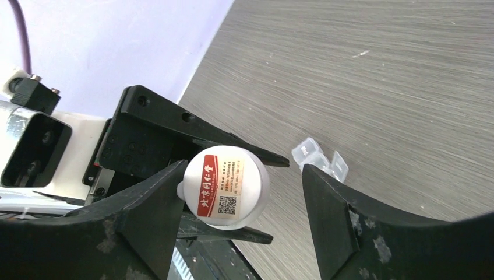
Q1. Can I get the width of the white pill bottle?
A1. 45 millimetres.

